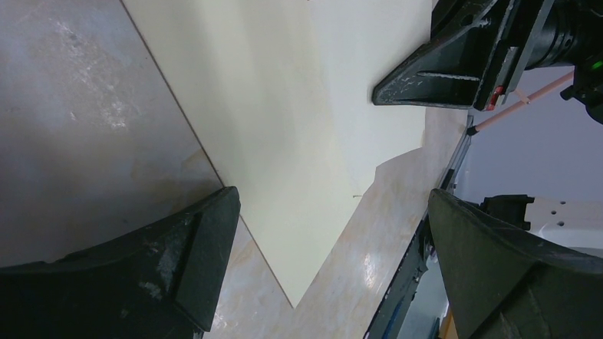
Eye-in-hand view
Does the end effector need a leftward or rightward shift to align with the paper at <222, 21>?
The answer is left.

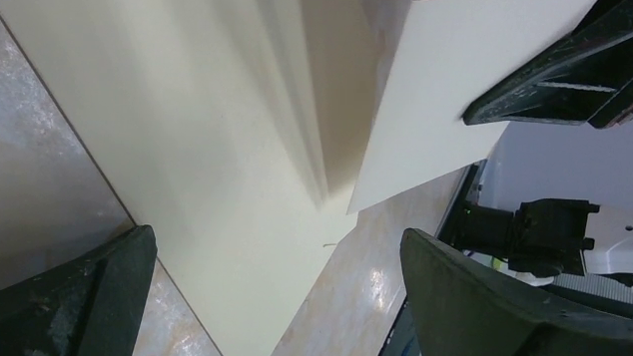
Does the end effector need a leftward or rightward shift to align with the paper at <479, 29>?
The answer is right.

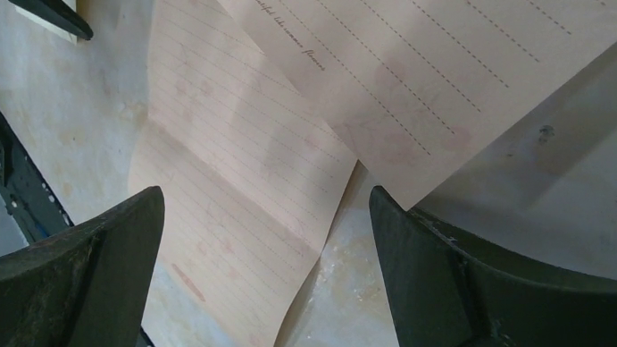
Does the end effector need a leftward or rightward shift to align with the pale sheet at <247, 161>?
The answer is left.

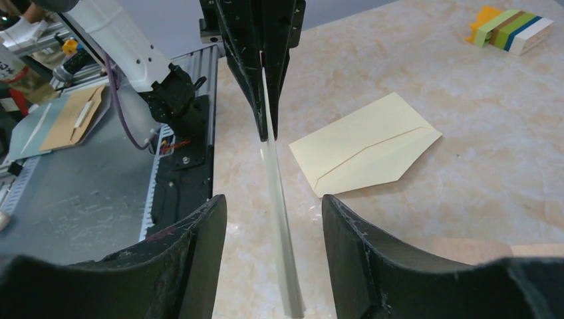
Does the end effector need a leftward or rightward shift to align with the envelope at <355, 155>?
The answer is right.

